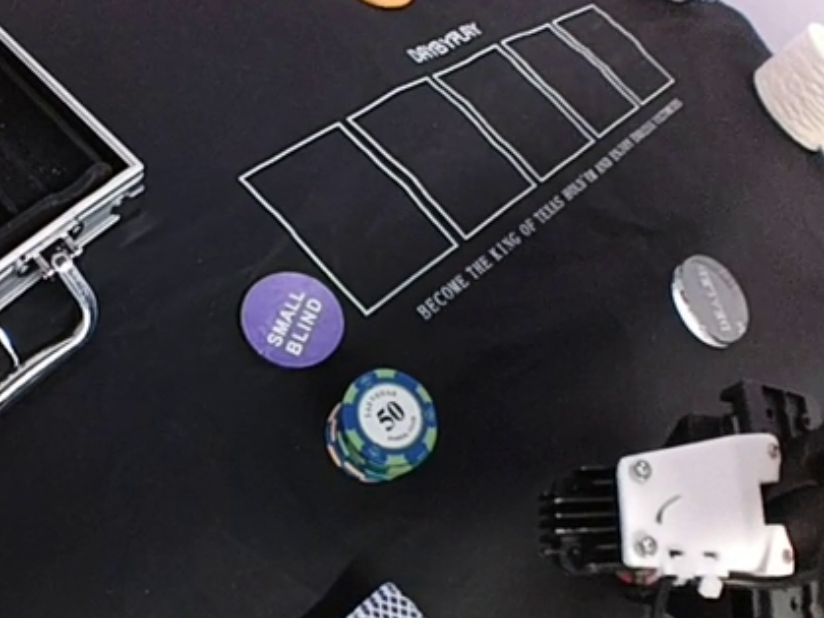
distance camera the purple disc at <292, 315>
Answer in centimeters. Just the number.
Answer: 30.2
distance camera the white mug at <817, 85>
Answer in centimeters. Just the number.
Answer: 44.9
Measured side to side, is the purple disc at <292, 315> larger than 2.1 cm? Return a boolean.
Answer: true
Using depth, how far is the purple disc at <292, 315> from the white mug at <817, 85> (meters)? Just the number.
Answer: 0.530
